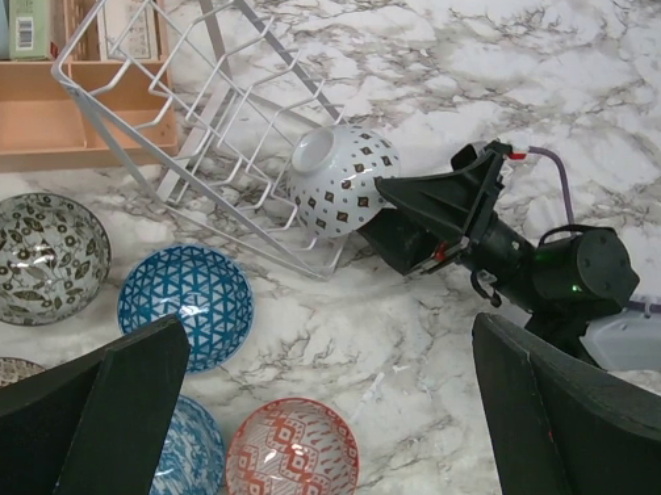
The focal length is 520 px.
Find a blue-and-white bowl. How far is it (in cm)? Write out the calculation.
Pixel: (189, 280)
Edge pixels: (133, 269), (244, 337)
Apparent size = √((244 − 133)² + (337 − 269)²) = 130 px
Physical size ≈ 11.6 cm
Distance from the camera = focal length × physical size ÷ apparent size = 520 × 11.6 ÷ 130 = 46.4 cm
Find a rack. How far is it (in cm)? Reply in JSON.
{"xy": [3, 116], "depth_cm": 48.4}
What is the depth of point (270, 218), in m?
0.556
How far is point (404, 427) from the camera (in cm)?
54.2
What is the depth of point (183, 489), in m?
0.461
